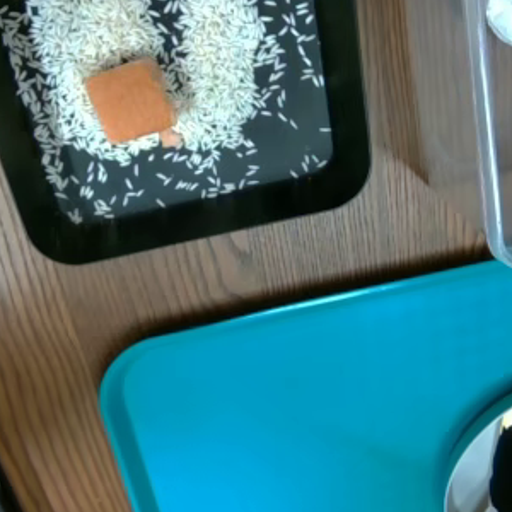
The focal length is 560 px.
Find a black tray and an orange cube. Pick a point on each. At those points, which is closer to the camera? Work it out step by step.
Black tray: at (87, 241), depth ≈ 32.6 cm
Orange cube: at (125, 91), depth ≈ 28.2 cm
Comparison: 28.2 < 32.6
Closer to the camera: orange cube
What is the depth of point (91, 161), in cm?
31.6
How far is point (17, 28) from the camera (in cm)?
28.6
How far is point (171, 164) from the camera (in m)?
0.32
